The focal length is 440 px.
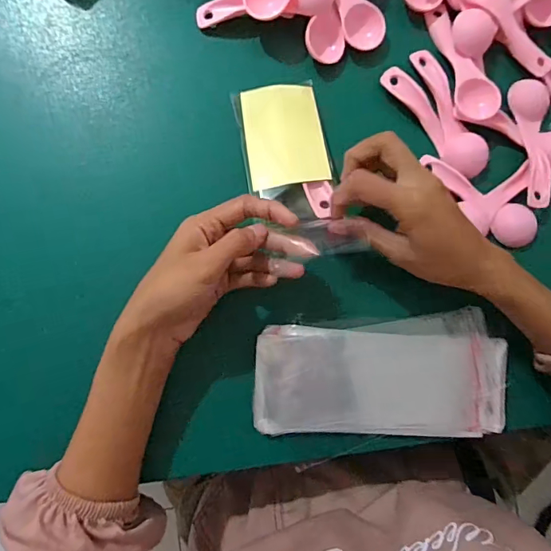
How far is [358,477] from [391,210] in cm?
28.7

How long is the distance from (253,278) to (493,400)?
0.212 metres

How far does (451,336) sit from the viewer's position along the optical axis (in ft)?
1.155

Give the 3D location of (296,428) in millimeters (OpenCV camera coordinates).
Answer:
(16, 121, 349)

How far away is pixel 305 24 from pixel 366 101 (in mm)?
79

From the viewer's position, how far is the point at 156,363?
0.312 meters

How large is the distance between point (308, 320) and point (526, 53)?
29.1 cm

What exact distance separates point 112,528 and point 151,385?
0.323 ft

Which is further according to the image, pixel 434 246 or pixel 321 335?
pixel 321 335

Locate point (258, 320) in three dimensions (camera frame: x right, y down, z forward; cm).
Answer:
(-1.4, 3.7, 36.4)

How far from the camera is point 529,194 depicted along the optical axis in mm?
359

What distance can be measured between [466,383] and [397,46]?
284mm

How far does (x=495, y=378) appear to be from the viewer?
346 mm

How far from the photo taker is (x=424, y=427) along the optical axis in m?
0.359

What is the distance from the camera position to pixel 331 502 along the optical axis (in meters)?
0.411

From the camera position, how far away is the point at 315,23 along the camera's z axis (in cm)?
35.9

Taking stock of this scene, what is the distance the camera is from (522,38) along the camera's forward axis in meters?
0.375

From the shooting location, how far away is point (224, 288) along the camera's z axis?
34.1 centimetres

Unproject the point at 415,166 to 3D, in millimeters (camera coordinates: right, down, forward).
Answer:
(94, -74, 300)

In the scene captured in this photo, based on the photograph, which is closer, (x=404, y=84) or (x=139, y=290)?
(x=139, y=290)
